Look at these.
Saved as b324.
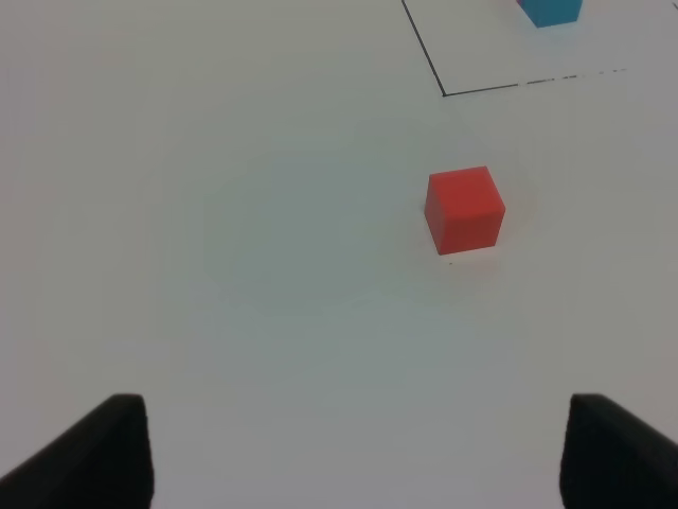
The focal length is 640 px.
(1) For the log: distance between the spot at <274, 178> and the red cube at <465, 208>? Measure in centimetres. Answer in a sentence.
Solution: It comes to 16.2 centimetres.
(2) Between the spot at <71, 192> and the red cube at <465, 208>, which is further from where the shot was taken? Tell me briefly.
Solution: Looks like the spot at <71, 192>.
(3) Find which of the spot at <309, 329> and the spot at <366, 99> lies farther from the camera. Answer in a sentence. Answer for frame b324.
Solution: I'd go with the spot at <366, 99>.
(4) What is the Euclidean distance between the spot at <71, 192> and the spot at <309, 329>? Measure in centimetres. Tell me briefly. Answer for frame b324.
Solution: Straight line: 23.6 centimetres.
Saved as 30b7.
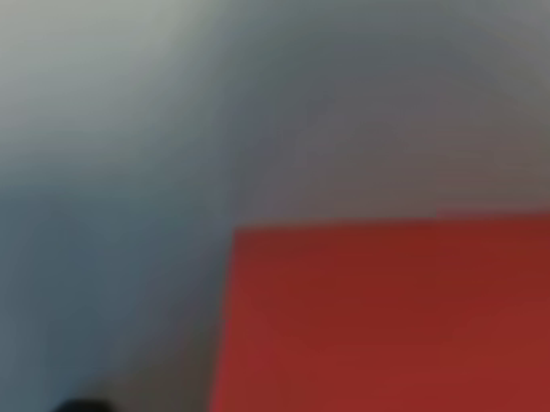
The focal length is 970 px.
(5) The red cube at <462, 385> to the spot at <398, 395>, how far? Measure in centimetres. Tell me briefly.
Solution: Best guess: 0.5 centimetres.
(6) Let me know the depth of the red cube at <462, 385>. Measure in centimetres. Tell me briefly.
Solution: Around 7.7 centimetres.
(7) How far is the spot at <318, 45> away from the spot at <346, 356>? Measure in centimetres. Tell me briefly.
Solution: 3.1 centimetres or so.
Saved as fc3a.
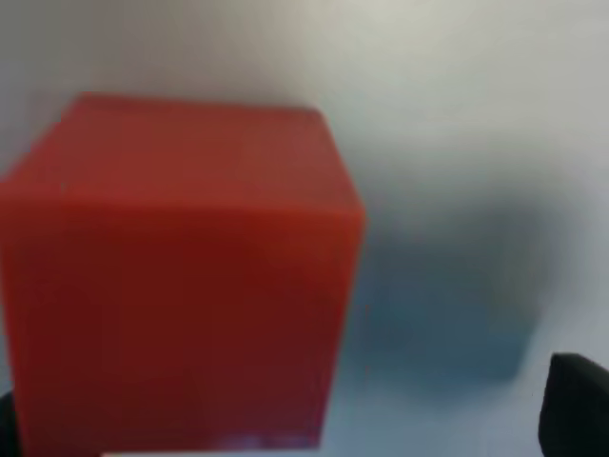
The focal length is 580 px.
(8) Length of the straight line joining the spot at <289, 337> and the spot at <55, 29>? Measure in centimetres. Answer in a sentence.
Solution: They're about 7.3 centimetres apart.
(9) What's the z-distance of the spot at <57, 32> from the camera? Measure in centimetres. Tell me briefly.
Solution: Roughly 11.1 centimetres.
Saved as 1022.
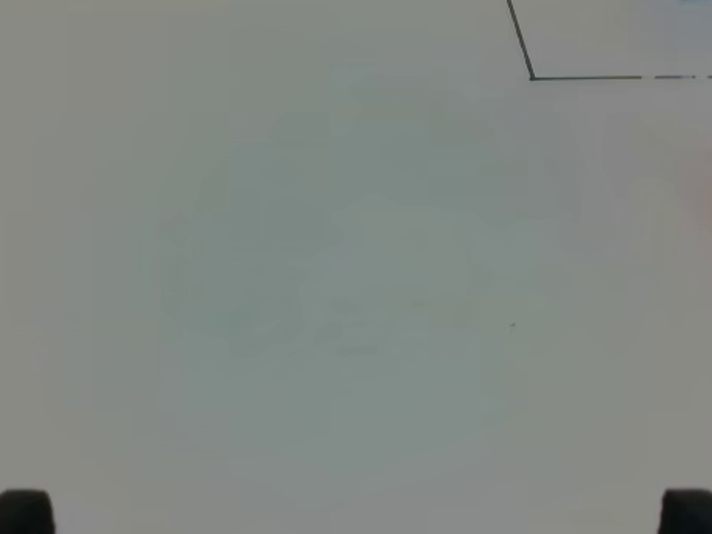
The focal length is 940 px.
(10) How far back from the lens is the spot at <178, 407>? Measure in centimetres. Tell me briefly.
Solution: Depth: 40.2 centimetres.
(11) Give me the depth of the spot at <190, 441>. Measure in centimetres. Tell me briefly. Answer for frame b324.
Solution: Roughly 36.7 centimetres.
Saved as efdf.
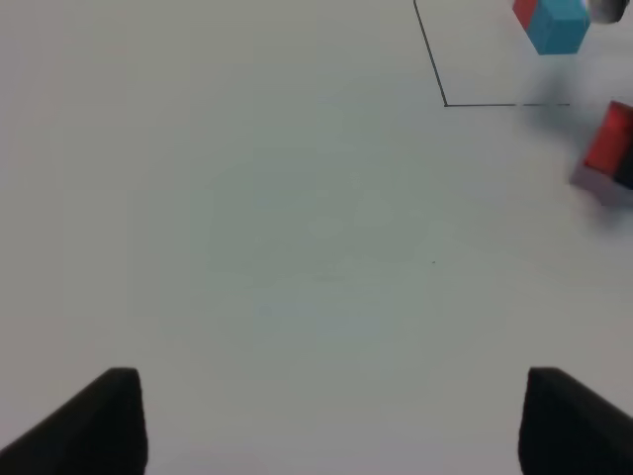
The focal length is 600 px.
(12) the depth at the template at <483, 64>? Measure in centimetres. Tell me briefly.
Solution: Somewhere near 61.9 centimetres.
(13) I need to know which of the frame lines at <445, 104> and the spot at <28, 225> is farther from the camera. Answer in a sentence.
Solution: My answer is the frame lines at <445, 104>.
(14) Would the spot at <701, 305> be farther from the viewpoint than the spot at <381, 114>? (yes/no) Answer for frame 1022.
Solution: no
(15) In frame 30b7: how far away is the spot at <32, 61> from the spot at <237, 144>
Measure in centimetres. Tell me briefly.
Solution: Roughly 2.1 centimetres in a straight line.
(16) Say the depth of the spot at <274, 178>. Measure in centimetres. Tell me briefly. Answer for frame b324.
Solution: Depth: 51.2 centimetres.
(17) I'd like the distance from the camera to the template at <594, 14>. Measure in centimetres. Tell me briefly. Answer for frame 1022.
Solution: 62.7 centimetres.
